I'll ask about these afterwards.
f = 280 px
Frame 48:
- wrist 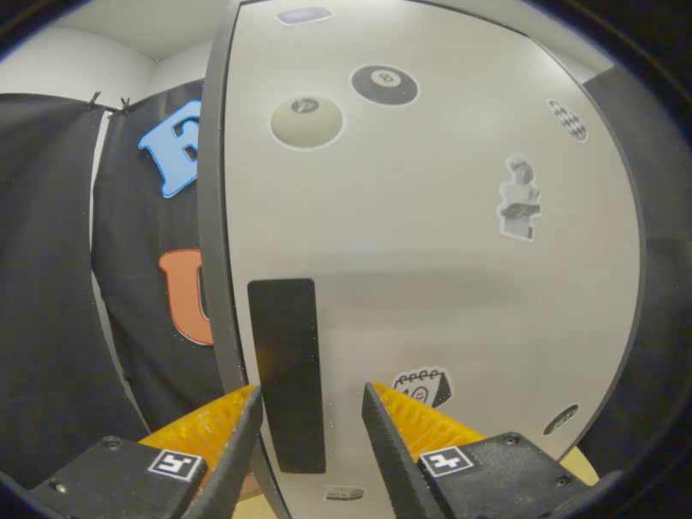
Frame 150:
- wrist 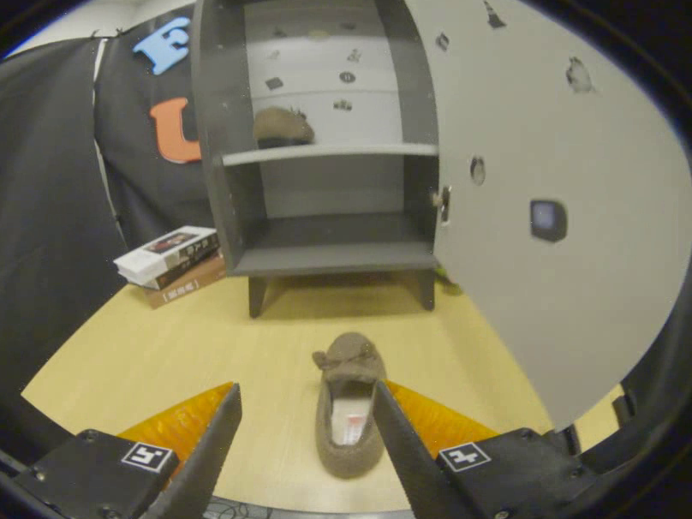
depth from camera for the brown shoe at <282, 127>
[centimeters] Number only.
41.4
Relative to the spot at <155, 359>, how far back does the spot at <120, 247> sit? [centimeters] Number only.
47.6
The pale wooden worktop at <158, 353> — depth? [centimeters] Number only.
39.7
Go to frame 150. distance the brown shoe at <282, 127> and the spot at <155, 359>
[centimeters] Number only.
51.3
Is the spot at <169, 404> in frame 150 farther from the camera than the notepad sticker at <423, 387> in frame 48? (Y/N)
Y
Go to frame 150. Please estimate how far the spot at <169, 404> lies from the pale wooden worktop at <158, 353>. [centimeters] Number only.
15.1
